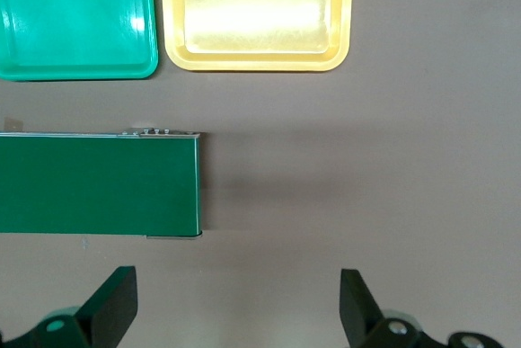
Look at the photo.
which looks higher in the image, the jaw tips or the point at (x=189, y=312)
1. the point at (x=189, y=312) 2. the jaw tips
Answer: 2
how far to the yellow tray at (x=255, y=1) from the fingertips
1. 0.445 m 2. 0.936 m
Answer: 1
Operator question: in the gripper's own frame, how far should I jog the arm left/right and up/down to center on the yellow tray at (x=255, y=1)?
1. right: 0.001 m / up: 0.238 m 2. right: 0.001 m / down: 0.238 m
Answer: 1
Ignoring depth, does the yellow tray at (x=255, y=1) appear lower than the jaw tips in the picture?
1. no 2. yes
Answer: 1
